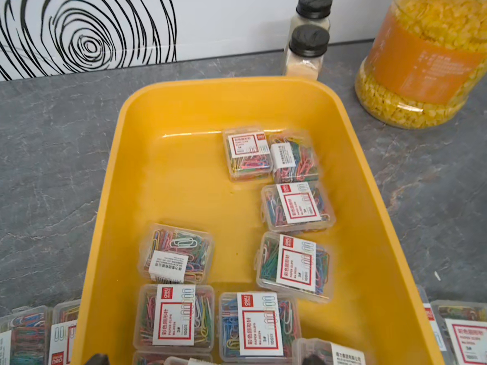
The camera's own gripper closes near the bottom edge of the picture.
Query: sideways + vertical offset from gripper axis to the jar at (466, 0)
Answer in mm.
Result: right 253 mm / up 133 mm
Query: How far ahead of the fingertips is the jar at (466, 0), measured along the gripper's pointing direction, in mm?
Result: roughly 263 mm
